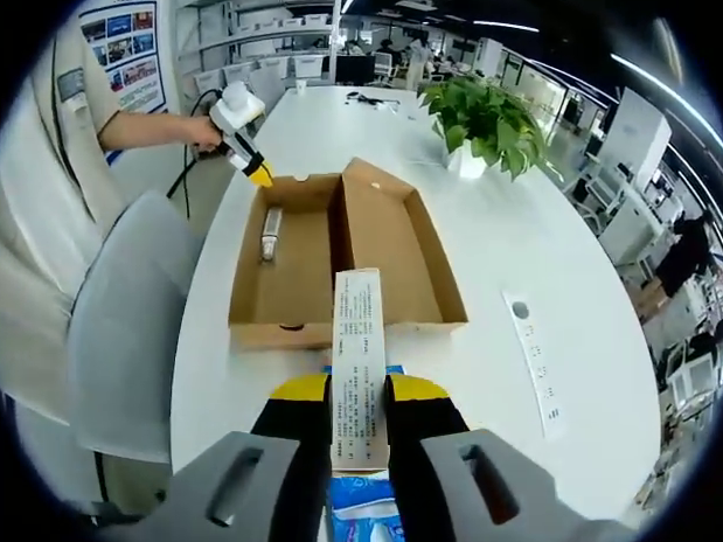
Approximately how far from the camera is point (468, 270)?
1.426ft

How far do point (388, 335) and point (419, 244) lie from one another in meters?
0.181

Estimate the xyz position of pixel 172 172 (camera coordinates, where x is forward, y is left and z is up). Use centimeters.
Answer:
(167.4, 178.6, 92.7)

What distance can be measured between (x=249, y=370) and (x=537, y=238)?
0.692 m

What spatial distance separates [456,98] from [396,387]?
1.963 ft

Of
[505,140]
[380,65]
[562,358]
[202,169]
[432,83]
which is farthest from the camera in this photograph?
[380,65]

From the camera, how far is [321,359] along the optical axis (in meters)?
0.318

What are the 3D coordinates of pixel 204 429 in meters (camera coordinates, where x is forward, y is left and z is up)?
(0.231, 0.211, -0.216)

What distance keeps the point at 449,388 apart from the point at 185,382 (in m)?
0.383

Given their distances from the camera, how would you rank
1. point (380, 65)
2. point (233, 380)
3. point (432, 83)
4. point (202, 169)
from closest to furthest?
1. point (233, 380)
2. point (432, 83)
3. point (202, 169)
4. point (380, 65)

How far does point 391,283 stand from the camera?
1.097 ft

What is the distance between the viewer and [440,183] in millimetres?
604

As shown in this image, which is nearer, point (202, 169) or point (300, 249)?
point (300, 249)

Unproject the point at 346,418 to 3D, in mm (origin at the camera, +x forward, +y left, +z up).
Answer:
(100, 7, -69)

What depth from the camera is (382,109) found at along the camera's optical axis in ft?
3.241

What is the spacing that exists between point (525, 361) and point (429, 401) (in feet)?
1.196

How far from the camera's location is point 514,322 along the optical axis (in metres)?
0.372

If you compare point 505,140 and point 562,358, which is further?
point 505,140

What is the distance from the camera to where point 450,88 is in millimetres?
439

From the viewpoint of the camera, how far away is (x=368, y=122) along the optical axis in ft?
2.802

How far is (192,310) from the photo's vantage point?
0.335 meters

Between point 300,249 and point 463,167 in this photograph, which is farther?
point 463,167

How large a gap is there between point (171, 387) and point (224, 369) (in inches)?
5.06
